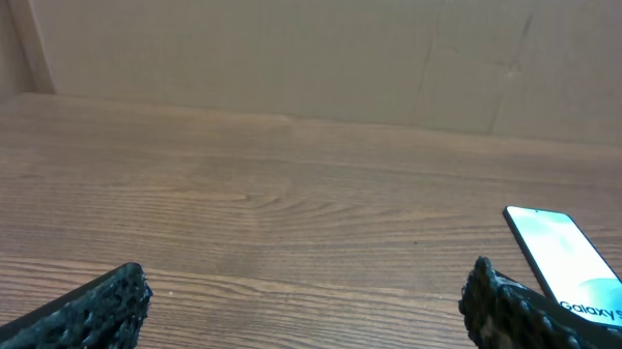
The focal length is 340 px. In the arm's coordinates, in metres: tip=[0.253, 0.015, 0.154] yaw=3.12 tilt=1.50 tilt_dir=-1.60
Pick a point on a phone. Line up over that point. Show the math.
Phone: pixel (582, 283)
Going straight down, the gripper lands: below the picture
Error right in the picture ≈ 0.270 m
Error up in the picture ≈ 0.151 m
Picture right, in the arm's axes = (cos(yaw), sin(yaw)) = (cos(3.12), sin(3.12)) = (-1.000, 0.022)
Picture up, in the arm's axes = (-sin(yaw), cos(yaw)) = (-0.022, -1.000)
Move = error right × picture right + error up × picture up = 0.270 × (-1.000, 0.022) + 0.151 × (-0.022, -1.000) = (-0.273, -0.145) m
Goal = tip + move = (0.253, 0.015) + (-0.273, -0.145) = (-0.020, -0.130) m
Distance to move = √((-0.273)² + (-0.145)²) = 0.309 m
Lined up to begin with (within 0.02 m)? 0.309 ≥ 0.02, so no
